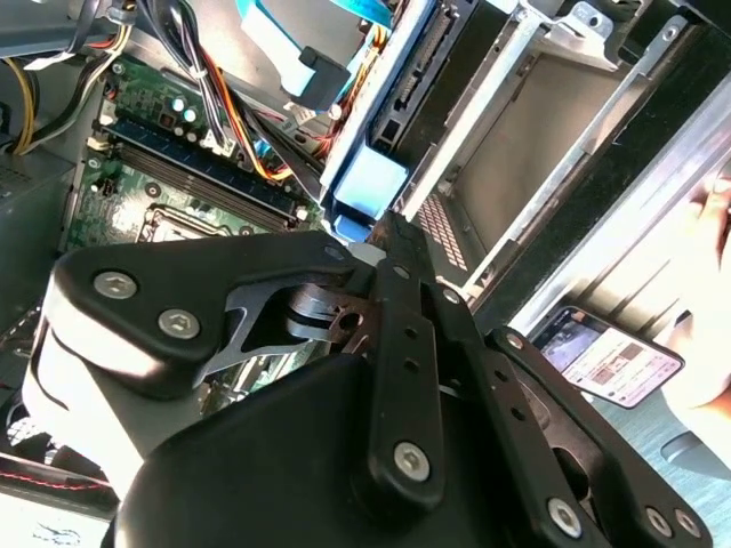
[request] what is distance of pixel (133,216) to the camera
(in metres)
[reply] 0.35 m from the camera.
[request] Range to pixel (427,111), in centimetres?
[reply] The camera is 18 cm from pixel (427,111).
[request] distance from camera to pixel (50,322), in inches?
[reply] 3 in, roughly.
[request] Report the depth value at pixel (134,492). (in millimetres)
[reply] That's 53 mm.
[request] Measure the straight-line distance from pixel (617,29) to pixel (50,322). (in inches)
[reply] Roughly 7 in.
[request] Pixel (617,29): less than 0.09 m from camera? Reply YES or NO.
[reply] NO
